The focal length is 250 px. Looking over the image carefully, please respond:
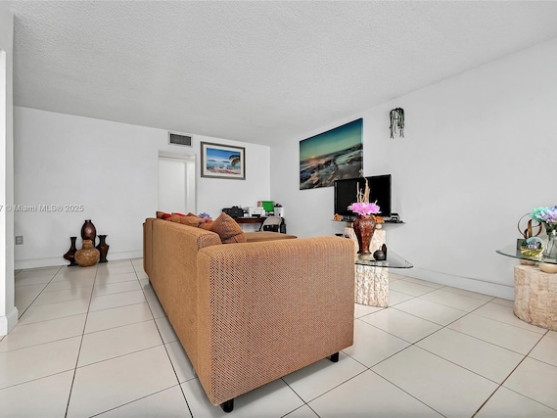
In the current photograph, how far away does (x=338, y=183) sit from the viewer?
4064mm

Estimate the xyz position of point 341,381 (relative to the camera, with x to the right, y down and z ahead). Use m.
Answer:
(0.32, 0.89, 1.29)

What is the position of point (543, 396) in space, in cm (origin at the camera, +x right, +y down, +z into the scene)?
(125, 89, 122)

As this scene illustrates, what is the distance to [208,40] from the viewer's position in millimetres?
2190

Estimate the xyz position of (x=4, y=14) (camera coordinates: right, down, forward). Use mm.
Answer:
(-1984, -1408, 1737)

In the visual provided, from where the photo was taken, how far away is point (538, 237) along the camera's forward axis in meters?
2.04

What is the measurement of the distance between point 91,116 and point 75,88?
1.06 m

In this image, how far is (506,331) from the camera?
1.88 m

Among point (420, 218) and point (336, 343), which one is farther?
point (420, 218)

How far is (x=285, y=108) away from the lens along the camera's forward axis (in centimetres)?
376

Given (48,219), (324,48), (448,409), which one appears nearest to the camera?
(448,409)

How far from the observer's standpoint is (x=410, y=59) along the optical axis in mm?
2543

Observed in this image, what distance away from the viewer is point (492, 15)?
1985mm

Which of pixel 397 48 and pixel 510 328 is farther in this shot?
pixel 397 48

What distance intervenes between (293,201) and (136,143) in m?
3.17

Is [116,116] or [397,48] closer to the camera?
[397,48]

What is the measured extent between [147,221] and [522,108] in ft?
13.2

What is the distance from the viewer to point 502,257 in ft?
8.41

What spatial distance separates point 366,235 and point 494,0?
1.94m

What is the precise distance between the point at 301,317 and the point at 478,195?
2592 millimetres

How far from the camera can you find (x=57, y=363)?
1.39 m

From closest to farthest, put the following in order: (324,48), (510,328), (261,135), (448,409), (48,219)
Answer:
(448,409) < (510,328) < (324,48) < (48,219) < (261,135)

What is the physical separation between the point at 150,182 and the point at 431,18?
4.45 m
